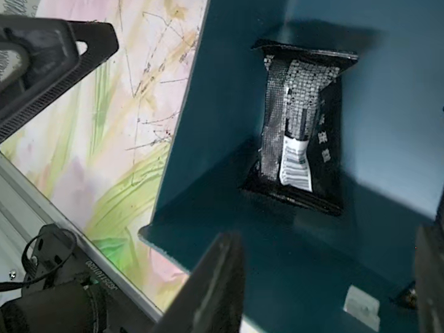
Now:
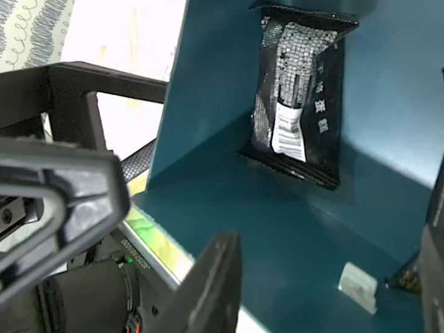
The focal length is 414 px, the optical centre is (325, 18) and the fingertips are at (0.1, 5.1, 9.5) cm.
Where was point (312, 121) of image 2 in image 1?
[316, 152]
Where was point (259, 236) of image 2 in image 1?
[265, 266]
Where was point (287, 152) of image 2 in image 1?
[294, 182]
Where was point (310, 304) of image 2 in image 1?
[317, 324]
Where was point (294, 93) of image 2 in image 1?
[302, 126]
